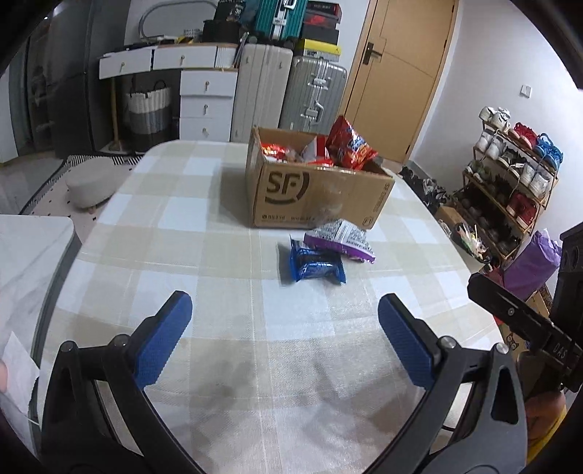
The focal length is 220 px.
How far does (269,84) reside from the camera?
1.17m

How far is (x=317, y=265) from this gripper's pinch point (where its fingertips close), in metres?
0.15

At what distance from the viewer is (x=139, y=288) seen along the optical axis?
22.1 cm

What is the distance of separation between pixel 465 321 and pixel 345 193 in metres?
0.31

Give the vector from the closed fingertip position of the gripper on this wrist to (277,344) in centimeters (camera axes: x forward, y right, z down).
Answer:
(8.3, -0.9, 8.7)

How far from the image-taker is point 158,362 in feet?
0.22

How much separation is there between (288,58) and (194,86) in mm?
607

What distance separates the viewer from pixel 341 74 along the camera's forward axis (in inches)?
45.19

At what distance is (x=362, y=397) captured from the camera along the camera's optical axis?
177mm

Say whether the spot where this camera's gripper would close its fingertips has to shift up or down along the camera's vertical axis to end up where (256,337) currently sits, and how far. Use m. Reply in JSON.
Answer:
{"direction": "down", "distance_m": 0.080}

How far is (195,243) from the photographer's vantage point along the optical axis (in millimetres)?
294

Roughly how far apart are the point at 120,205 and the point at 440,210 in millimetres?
1686

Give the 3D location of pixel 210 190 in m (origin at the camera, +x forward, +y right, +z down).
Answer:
(0.386, -0.138, -0.069)

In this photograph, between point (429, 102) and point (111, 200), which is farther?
point (429, 102)

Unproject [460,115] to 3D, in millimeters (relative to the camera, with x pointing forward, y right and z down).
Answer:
(1491, 1710, -1117)

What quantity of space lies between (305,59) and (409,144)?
5.499 ft

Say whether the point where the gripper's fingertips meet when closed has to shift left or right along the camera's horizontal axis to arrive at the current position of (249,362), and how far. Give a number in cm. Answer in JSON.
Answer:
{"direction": "left", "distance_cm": 3.7}

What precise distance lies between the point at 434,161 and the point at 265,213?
93.48 inches

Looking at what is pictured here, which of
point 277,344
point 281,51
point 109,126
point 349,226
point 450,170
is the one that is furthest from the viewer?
point 450,170

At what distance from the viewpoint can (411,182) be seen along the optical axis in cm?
170.0

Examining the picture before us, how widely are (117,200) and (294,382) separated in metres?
0.40

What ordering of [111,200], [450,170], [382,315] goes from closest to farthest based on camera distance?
[382,315] < [111,200] < [450,170]

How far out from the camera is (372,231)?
393 millimetres

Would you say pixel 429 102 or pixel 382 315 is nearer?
pixel 382 315

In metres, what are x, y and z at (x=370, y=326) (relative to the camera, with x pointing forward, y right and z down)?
(0.247, 0.106, 0.123)

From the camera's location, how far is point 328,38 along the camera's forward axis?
109.1 centimetres
